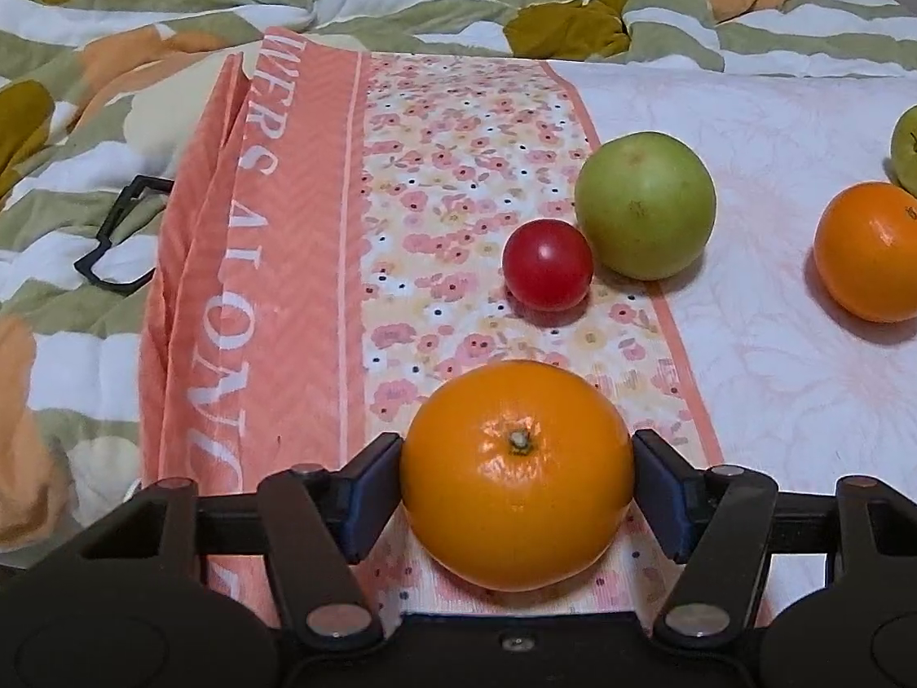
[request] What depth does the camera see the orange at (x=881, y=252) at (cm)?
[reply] ~19.1 cm
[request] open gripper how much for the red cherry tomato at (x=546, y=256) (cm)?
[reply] ~3.1 cm
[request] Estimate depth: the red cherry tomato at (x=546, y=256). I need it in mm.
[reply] ~203 mm
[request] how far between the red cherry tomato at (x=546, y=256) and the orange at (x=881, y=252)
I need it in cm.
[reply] ~12.2 cm
